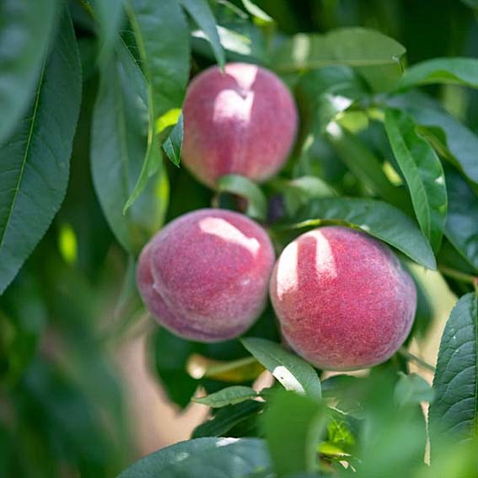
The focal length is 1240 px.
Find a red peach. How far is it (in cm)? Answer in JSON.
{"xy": [342, 298], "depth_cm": 56.1}
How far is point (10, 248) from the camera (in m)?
0.554
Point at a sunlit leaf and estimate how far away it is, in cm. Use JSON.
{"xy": [419, 174], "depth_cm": 58.6}
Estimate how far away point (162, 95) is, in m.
0.491
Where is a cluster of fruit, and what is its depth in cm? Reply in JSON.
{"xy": [239, 253], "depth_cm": 58.6}
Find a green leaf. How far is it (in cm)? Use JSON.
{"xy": [126, 153], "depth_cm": 65.0}
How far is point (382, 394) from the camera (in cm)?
45.0
